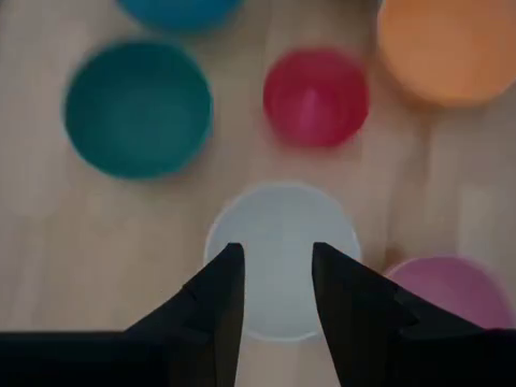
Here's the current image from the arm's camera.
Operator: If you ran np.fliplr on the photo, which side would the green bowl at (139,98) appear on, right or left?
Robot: Right
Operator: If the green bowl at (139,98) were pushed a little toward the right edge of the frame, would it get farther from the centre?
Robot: No
